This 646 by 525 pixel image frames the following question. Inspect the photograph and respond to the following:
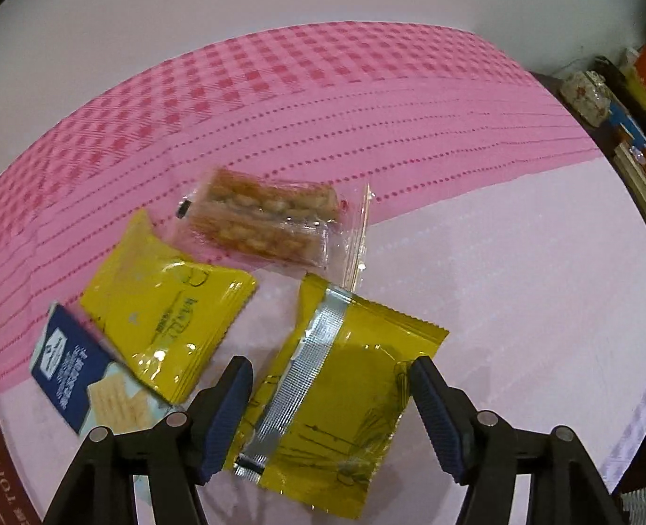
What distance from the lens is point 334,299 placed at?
0.126 m

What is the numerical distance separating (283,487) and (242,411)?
39 mm

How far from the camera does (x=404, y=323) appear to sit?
12.2 centimetres

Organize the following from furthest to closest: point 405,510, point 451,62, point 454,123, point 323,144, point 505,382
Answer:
point 451,62 > point 454,123 > point 323,144 > point 505,382 > point 405,510

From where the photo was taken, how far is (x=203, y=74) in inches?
8.83

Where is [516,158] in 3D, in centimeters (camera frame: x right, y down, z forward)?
(16.6, -9.5, 20.0)

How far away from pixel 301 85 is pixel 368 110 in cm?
6.3

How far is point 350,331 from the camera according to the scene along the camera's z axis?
0.119 metres

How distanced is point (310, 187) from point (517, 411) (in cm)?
17.1

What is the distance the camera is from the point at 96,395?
101 mm

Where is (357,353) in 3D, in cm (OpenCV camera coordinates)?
(1.4, 3.7, 11.5)

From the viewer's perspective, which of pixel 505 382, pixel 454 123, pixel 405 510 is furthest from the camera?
pixel 454 123

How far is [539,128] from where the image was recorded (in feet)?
0.753

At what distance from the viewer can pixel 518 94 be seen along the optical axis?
256 mm

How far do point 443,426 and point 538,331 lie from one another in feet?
0.400

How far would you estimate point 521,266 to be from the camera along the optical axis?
0.158 metres

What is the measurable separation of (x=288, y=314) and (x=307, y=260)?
0.028 m

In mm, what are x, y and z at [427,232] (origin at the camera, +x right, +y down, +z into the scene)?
(61, -18, 162)

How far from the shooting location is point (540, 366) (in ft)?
0.434

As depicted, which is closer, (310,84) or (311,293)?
(311,293)

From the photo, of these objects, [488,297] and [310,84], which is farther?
[310,84]

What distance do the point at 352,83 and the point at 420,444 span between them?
267 millimetres

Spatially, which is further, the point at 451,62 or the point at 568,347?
the point at 451,62
